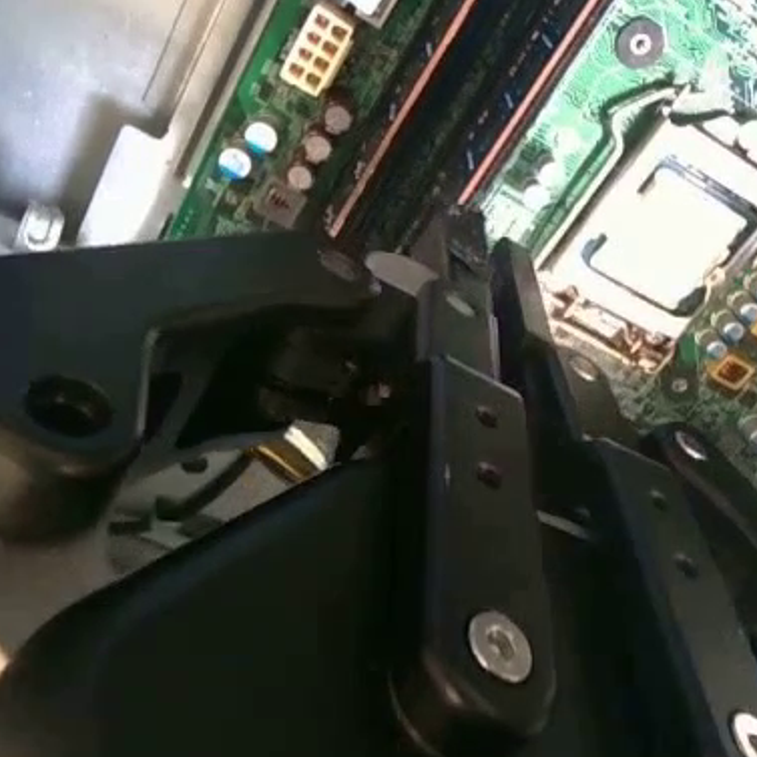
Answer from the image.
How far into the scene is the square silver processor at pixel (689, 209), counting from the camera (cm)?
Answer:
The square silver processor at pixel (689, 209) sits about 21.2 cm away.
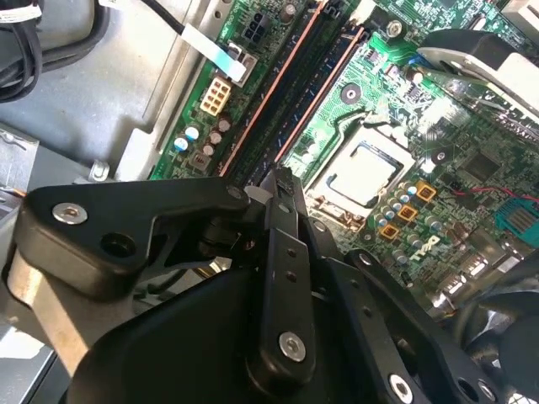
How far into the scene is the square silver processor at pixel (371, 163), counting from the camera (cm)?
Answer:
The square silver processor at pixel (371, 163) sits about 21.2 cm away.
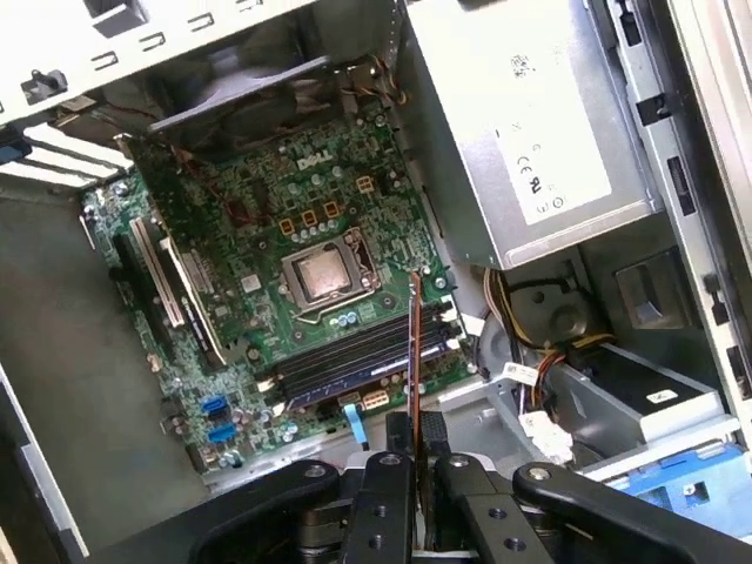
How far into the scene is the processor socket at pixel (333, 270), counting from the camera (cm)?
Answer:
The processor socket at pixel (333, 270) sits about 35.7 cm away.
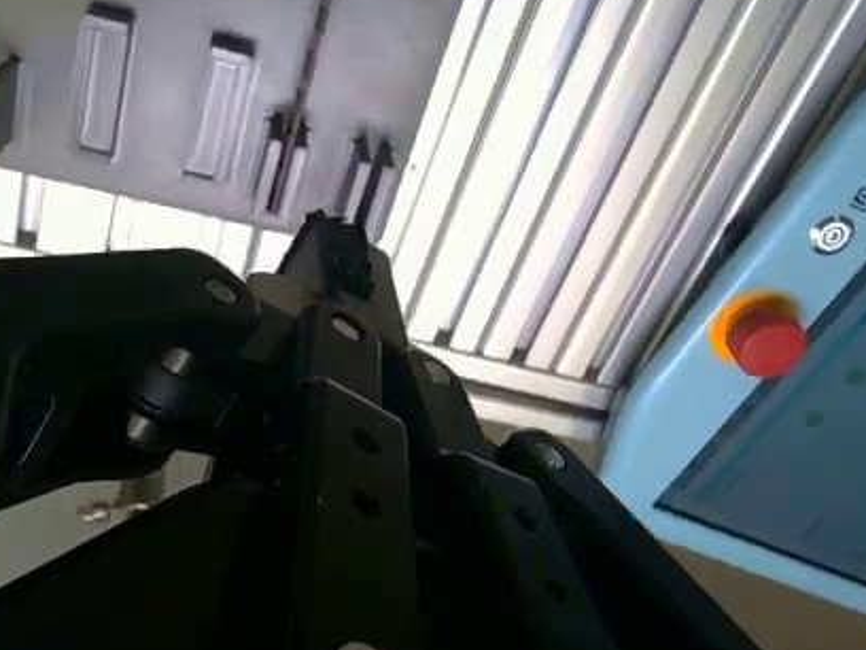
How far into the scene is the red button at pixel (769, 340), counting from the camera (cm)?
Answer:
The red button at pixel (769, 340) sits about 34.8 cm away.
